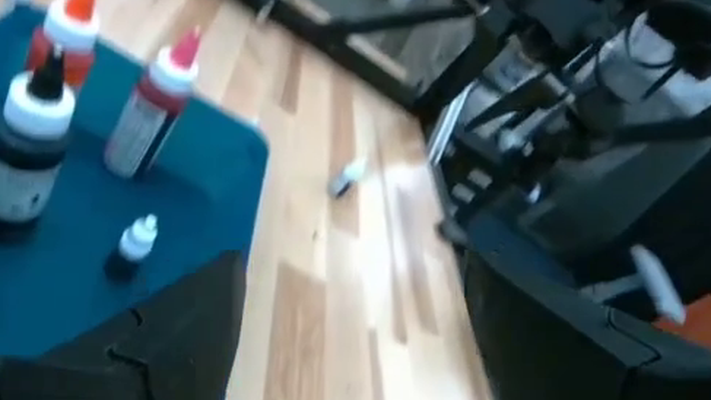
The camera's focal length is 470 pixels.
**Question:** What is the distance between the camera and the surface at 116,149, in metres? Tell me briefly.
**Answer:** In camera coordinates, the surface at 116,149 has a depth of 0.311m.

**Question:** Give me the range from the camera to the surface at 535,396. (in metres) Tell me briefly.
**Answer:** In this image, the depth of the surface at 535,396 is roughly 0.081m.

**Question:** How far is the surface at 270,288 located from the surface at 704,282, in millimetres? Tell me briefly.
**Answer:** The segment joining the surface at 270,288 and the surface at 704,282 has a length of 1827mm.

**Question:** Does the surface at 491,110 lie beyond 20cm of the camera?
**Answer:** yes

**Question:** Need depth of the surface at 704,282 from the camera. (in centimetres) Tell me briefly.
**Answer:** From the viewpoint of this photo, the surface at 704,282 is 168.8cm away.

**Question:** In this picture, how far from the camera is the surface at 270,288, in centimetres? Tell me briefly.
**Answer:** The range from the camera to the surface at 270,288 is 35.7cm.

